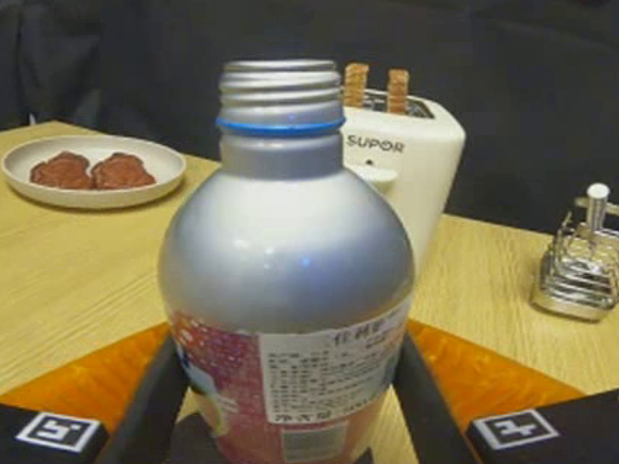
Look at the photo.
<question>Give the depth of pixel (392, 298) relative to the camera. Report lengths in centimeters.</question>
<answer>About 11.0 centimeters.</answer>
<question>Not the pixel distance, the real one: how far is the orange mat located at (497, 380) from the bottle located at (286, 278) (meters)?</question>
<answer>About 0.064 meters.</answer>
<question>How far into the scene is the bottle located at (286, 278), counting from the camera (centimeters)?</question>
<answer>About 9.9 centimeters.</answer>
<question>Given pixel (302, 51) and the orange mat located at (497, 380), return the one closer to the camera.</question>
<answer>The orange mat located at (497, 380).</answer>
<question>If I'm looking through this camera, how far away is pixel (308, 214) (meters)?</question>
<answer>About 0.102 meters.</answer>
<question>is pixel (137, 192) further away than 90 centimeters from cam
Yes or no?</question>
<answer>No.</answer>
